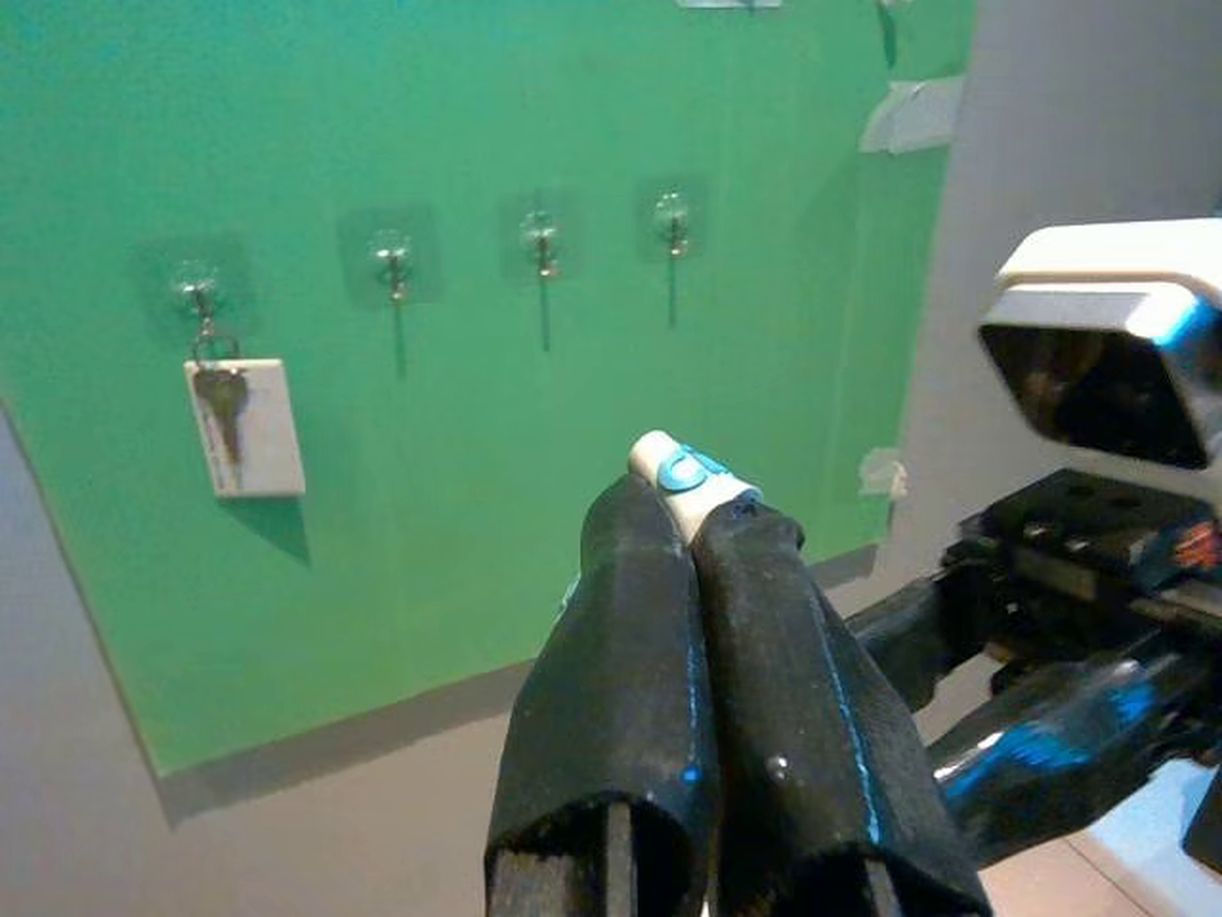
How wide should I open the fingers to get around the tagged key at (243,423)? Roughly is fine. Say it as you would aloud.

Five centimetres

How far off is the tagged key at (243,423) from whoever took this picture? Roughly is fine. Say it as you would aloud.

Forty-two centimetres

